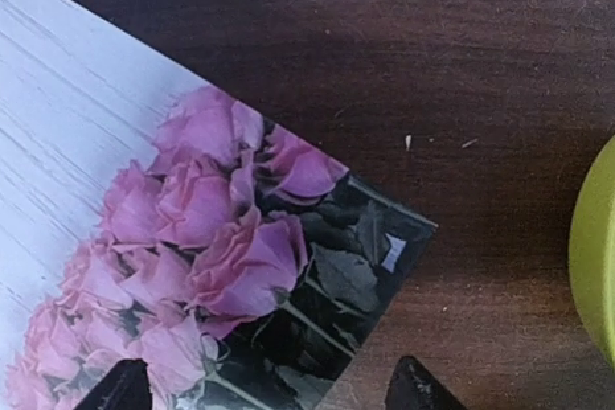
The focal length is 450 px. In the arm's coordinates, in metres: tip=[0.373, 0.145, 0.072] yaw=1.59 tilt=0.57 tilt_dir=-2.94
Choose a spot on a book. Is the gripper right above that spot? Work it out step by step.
Book: at (60, 208)
Spot straight below the gripper: (274, 359)
Gap right in the image ~ -0.060 m
Gap up in the image ~ 0.040 m
Image right, in the arm's axes = (cos(yaw), sin(yaw)) = (cos(1.59), sin(1.59)) = (-0.019, 1.000)
Image up, in the arm's axes = (-sin(yaw), cos(yaw)) = (-1.000, -0.019)
Move = gap right * image right + gap up * image up = -0.060 * (-0.019, 1.000) + 0.040 * (-1.000, -0.019) = (-0.039, -0.061) m
New position = tip + move = (0.373, 0.145) + (-0.039, -0.061) = (0.334, 0.084) m
Length of the move = sqrt((-0.039)**2 + (-0.061)**2) = 0.072 m
Lined up (within 0.02 m)? 0.072 >= 0.02, so no
